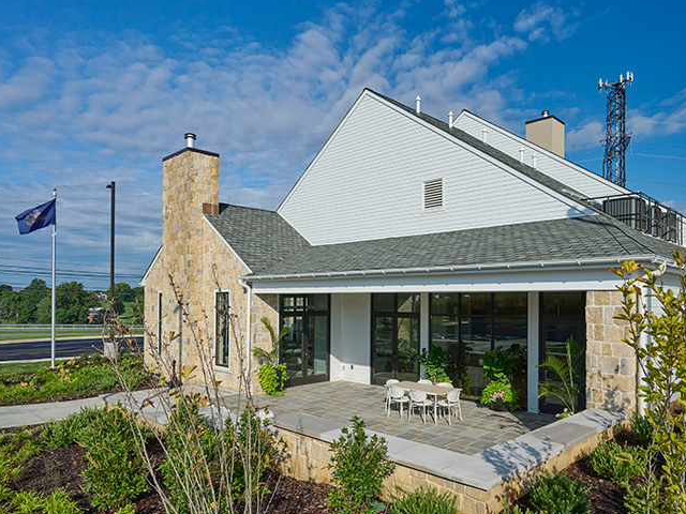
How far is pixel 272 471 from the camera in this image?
7449 millimetres

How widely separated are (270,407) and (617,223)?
8.49 metres

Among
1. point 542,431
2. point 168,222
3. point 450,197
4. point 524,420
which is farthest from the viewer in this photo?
point 168,222

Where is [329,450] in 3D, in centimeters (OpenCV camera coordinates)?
(-15, 242, 650)

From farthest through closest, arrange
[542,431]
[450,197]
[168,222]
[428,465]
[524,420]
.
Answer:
1. [168,222]
2. [450,197]
3. [524,420]
4. [542,431]
5. [428,465]

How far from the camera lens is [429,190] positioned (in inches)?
545

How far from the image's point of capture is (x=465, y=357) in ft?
39.5

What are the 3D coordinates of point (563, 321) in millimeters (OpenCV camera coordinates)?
(4460, 1312, 10057)

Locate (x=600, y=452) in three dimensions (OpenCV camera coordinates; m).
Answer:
(3.29, 2.49, 6.35)

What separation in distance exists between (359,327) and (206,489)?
9917 mm

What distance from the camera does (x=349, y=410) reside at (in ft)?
36.1

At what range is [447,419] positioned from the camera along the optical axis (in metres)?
10.0

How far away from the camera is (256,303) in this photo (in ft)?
45.5

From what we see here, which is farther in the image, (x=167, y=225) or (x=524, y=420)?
(x=167, y=225)

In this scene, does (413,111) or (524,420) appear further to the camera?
(413,111)

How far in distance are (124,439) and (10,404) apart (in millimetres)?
8200

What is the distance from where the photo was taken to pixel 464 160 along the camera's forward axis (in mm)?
12944

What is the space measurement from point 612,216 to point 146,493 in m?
10.7

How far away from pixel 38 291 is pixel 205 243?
64.7m

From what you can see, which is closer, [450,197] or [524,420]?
[524,420]

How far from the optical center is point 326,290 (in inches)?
497

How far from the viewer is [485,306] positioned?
11650 millimetres

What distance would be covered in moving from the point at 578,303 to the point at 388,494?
5880mm
